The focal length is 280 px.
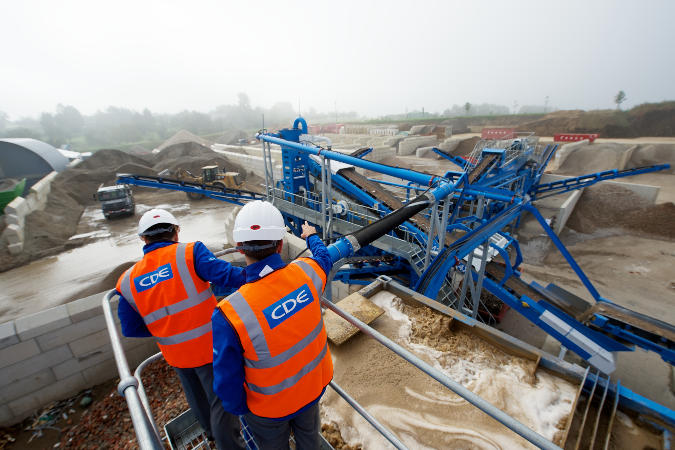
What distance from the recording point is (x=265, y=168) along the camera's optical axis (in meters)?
7.36

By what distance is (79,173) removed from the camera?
19.8 m

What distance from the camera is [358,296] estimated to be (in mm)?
3955

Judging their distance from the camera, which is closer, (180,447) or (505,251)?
(180,447)

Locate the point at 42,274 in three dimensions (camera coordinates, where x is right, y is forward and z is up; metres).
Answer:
(-10.88, 10.20, -1.81)

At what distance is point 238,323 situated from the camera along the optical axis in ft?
4.55

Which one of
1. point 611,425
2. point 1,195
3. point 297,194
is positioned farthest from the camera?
point 1,195

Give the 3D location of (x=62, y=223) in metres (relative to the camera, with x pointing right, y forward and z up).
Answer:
(-14.09, 14.16, 0.08)

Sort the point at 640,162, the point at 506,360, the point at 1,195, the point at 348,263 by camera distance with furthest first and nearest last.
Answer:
1. the point at 640,162
2. the point at 1,195
3. the point at 348,263
4. the point at 506,360

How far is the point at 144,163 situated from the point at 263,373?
98.0 ft

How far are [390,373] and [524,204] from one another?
486cm

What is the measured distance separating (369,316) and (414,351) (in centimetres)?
66

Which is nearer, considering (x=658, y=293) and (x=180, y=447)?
(x=180, y=447)

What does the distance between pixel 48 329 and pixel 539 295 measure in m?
7.99

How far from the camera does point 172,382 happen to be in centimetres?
395

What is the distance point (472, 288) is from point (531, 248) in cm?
879

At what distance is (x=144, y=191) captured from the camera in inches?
846

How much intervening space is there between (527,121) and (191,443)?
50486 mm

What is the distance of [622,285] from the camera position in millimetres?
9266

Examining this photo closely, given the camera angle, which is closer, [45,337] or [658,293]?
[45,337]

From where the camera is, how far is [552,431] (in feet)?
7.88

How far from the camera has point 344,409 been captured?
2.68 m

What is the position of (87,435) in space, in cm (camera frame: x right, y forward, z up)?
(-314, 348, -264)
